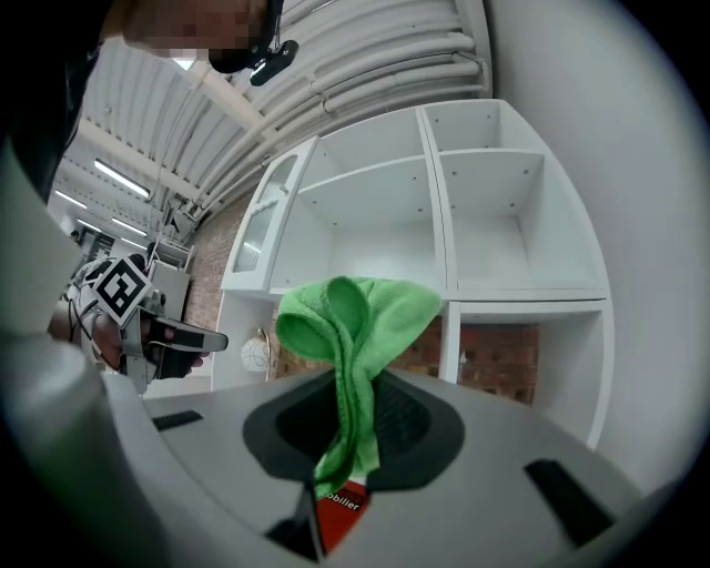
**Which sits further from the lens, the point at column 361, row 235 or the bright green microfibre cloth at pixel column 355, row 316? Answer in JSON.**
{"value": "point at column 361, row 235"}

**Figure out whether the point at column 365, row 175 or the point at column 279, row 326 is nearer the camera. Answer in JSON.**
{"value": "point at column 279, row 326"}

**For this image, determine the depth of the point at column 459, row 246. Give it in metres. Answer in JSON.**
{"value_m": 0.458}

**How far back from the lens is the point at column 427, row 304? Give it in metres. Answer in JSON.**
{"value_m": 0.101}

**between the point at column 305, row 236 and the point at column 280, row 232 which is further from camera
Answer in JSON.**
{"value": "point at column 305, row 236"}

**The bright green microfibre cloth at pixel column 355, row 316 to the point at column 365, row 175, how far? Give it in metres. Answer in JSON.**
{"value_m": 0.422}

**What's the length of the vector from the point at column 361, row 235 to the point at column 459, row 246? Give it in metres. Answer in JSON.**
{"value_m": 0.350}

